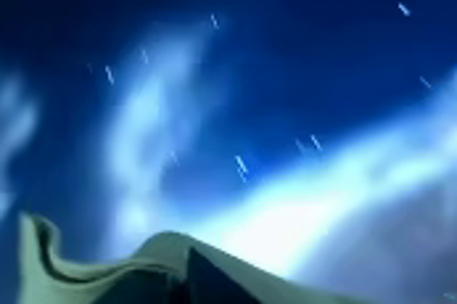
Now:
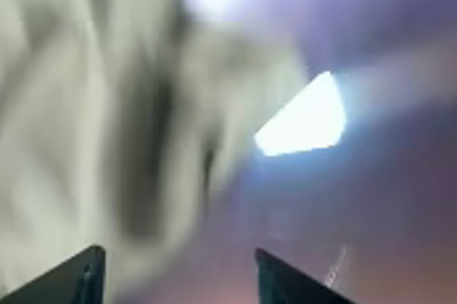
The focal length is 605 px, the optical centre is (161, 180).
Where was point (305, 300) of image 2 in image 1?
on the gripper
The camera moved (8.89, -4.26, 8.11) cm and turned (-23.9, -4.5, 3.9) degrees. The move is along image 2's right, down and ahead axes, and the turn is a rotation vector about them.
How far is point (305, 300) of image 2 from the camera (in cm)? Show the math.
In image 1: it moves with the camera, so can't triangulate
Depth ≈ 13.0 cm
